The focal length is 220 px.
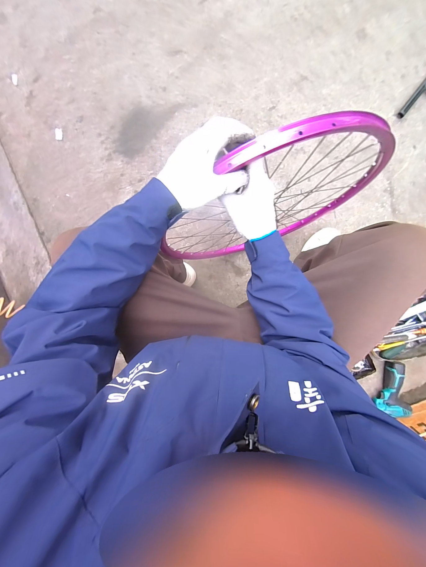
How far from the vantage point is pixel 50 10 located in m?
0.918

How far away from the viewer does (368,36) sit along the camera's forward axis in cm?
82.8

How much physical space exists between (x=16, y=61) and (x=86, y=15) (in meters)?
0.353

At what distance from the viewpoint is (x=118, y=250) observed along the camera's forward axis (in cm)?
31.3

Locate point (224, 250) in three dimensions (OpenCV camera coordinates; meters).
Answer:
(0.044, -0.121, 0.807)

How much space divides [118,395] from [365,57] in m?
1.343

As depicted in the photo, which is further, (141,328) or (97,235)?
(141,328)

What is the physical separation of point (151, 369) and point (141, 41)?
50.38 inches

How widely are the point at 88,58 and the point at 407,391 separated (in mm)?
1813

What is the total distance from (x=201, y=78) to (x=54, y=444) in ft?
3.898

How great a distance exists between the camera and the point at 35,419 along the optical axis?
204 millimetres

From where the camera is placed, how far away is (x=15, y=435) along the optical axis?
0.609 feet

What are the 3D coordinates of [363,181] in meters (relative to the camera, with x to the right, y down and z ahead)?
(0.386, -0.262, 0.558)

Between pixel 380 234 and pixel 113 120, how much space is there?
1061mm

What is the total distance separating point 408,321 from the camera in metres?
0.778

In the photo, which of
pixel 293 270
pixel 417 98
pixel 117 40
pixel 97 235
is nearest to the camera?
pixel 97 235

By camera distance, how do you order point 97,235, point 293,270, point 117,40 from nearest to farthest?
point 97,235 < point 293,270 < point 117,40

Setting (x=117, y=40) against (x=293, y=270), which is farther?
(x=117, y=40)

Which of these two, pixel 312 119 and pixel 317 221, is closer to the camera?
pixel 312 119

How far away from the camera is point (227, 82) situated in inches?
34.16

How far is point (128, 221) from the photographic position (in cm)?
30.8

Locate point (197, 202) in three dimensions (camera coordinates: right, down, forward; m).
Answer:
(-0.024, -0.126, 0.338)

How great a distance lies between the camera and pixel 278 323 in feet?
1.259
